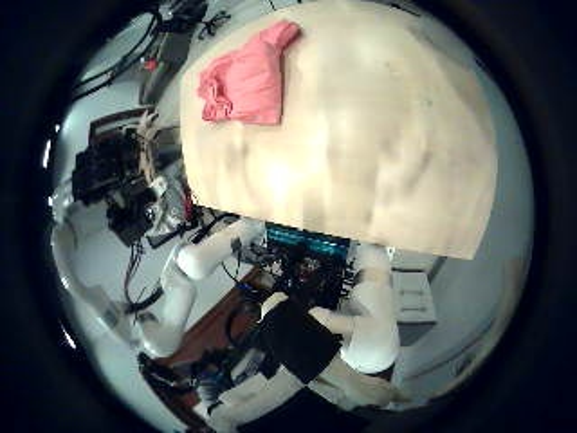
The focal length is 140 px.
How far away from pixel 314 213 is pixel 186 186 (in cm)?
143.3

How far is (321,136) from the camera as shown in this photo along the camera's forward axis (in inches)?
11.01

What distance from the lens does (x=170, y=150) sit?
40.36 inches

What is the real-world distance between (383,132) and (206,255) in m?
0.53

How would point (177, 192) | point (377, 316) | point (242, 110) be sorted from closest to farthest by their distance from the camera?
point (377, 316)
point (242, 110)
point (177, 192)

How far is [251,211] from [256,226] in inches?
2.78

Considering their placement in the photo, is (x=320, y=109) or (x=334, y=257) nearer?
(x=320, y=109)

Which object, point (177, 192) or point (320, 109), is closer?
point (320, 109)

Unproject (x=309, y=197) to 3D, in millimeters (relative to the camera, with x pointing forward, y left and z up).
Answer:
(357, -66, 41)

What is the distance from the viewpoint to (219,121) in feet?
1.30

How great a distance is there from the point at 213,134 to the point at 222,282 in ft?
5.66

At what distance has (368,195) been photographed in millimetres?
279

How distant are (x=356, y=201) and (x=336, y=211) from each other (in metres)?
0.06

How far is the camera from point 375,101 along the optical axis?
0.628ft

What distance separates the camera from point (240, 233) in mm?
469

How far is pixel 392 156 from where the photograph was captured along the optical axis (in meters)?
0.22

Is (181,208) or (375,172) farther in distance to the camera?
(181,208)

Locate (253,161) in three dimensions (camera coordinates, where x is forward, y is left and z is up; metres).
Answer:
(0.397, 0.096, 0.159)

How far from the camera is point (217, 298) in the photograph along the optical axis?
135.6 centimetres

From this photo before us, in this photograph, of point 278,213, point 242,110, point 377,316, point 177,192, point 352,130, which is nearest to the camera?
point 377,316

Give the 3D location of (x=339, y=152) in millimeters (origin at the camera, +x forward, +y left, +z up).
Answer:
(276, -124, 135)

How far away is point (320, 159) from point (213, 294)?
1.83 metres

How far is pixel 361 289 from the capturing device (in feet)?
0.74
